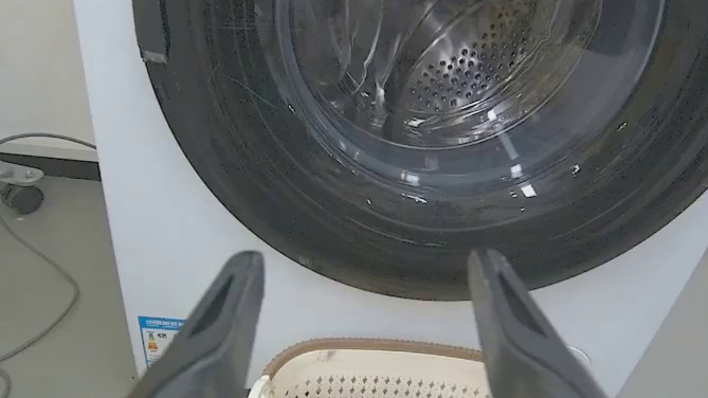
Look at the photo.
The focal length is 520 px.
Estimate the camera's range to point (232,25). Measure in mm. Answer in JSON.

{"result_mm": 415}

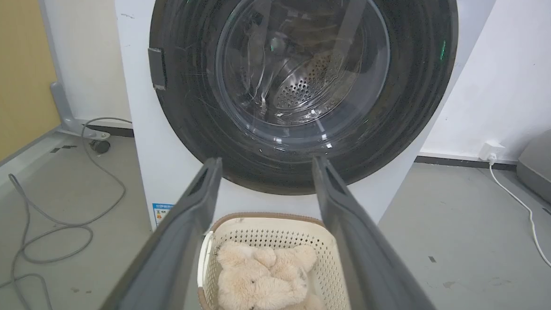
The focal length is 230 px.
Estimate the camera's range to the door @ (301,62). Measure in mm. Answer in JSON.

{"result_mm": 452}

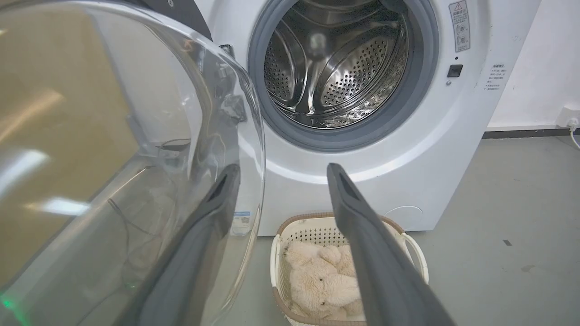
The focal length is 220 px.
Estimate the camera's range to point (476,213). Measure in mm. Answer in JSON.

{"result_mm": 723}

